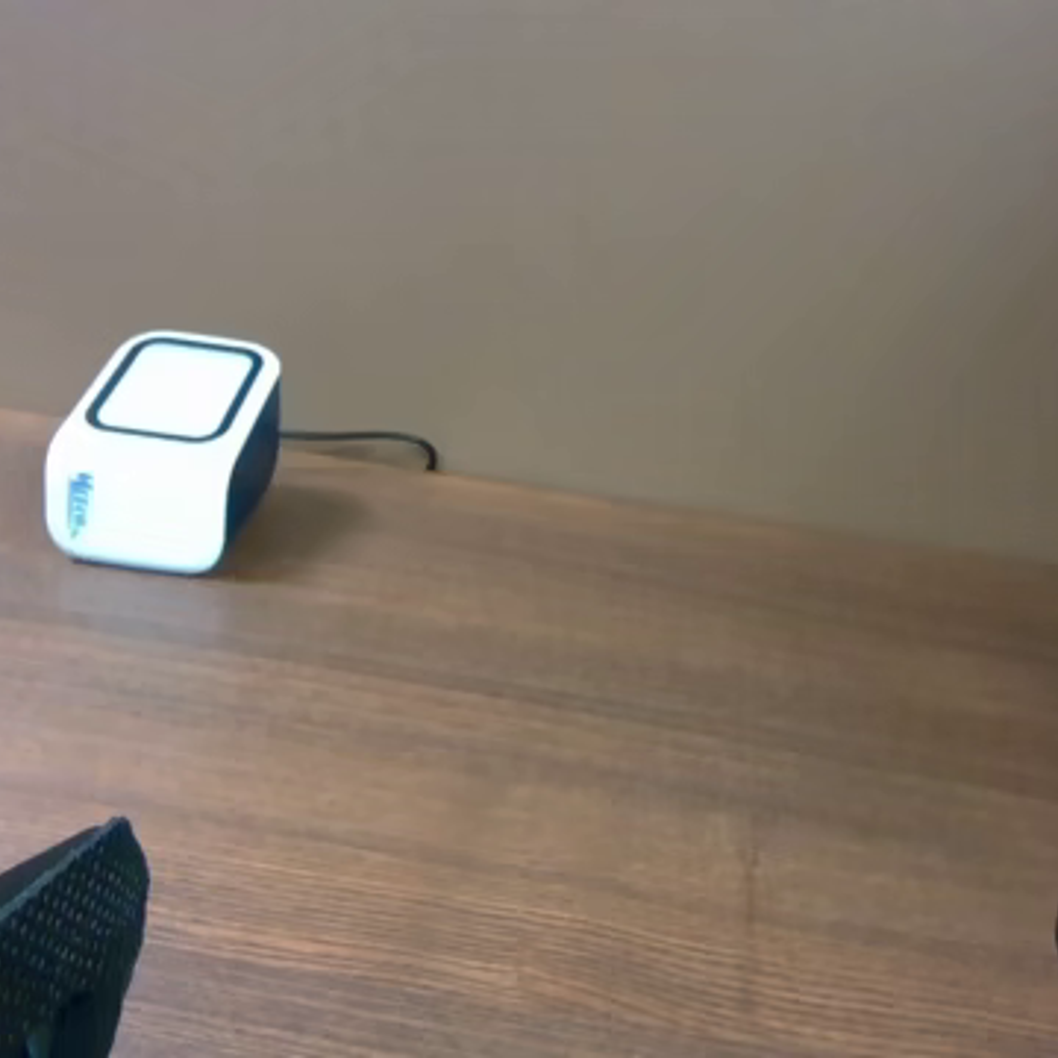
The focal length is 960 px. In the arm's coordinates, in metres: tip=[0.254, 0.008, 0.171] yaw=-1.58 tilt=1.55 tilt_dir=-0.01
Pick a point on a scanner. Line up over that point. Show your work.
Scanner: pixel (166, 451)
Going straight down, the gripper lands: below the image
Offset right in the image ≈ -0.199 m
Offset up in the image ≈ 0.360 m
Image right, in the arm's axes = (cos(yaw), sin(yaw)) = (cos(-1.58), sin(-1.58)) = (-0.009, -1.000)
Image up, in the arm's axes = (-sin(yaw), cos(yaw)) = (1.000, -0.009)
Move = offset right * image right + offset up * image up = -0.199 * (-0.009, -1.000) + 0.360 * (1.000, -0.009) = (0.362, 0.196) m
New position = tip + move = (0.254, 0.008) + (0.362, 0.196) = (0.616, 0.204) m
Length of the move = sqrt(0.362^2 + 0.196^2) = 0.412 m
Lined up before moving (within 0.02 m)? 0.412 >= 0.02, so no
